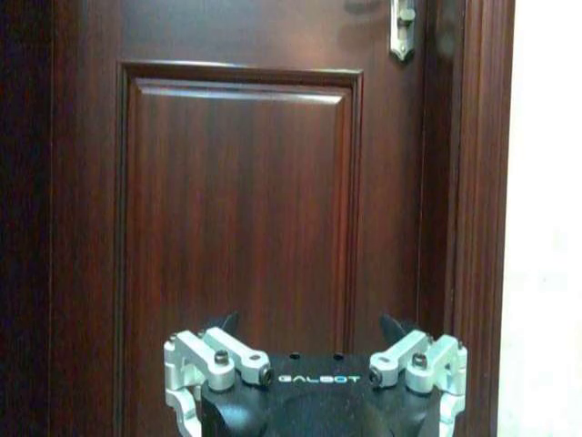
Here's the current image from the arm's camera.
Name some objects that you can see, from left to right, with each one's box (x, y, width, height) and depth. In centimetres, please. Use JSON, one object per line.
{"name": "brown wooden door", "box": [50, 0, 376, 435], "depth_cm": 53.3}
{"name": "silver door handle", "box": [389, 0, 27, 62], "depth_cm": 51.8}

